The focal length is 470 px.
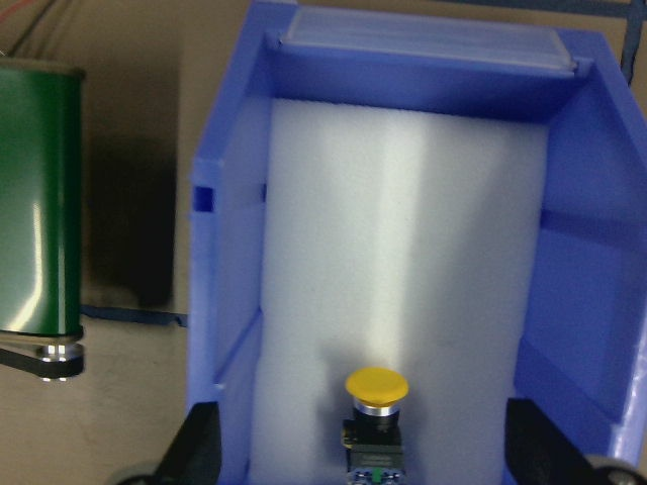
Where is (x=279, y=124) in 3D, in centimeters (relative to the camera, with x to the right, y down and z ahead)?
(-2.9, -7.4, 29.4)

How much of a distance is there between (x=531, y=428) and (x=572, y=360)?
148mm

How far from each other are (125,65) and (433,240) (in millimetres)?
242

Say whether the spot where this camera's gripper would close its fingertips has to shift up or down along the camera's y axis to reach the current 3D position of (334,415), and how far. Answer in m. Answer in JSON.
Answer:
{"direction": "down", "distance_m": 0.060}

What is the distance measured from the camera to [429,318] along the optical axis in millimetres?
308

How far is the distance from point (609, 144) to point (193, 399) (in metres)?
0.235

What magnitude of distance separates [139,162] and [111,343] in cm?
13.7

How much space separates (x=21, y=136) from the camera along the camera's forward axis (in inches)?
10.41

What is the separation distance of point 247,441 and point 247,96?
216mm

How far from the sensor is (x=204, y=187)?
0.636ft

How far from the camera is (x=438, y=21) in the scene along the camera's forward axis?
0.878 feet

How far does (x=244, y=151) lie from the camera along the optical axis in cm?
23.1

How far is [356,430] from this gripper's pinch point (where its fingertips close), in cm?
15.1

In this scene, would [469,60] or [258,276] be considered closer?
[469,60]

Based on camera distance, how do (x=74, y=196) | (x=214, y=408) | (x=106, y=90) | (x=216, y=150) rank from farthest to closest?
(x=106, y=90) > (x=74, y=196) > (x=216, y=150) > (x=214, y=408)

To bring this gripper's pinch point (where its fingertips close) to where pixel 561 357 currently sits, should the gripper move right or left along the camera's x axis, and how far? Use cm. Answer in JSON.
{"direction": "right", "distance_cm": 12.1}

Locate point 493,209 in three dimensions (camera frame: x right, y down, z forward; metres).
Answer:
(0.106, -0.021, 0.298)

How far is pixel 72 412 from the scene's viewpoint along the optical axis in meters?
0.363

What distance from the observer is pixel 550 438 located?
0.119 metres

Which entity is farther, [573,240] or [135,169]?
[135,169]

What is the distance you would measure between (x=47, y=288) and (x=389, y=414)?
0.218 metres

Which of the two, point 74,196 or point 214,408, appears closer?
point 214,408

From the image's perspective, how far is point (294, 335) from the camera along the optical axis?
0.312 metres

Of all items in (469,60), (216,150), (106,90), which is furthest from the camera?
(106,90)

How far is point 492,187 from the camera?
0.972 ft

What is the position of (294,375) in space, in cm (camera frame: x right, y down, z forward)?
(-2.1, 8.9, 31.6)

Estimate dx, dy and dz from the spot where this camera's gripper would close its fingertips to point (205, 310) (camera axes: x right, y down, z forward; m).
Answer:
(-0.063, -0.028, 0.041)
